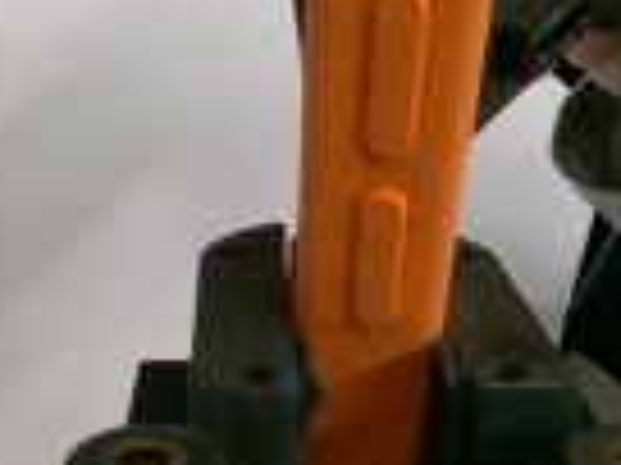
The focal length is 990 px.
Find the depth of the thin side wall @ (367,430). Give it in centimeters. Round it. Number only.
9

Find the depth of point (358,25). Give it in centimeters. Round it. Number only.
8

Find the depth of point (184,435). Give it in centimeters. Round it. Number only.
8

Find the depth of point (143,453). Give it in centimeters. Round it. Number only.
8

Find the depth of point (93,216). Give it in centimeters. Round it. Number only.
28

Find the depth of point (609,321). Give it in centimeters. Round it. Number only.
42

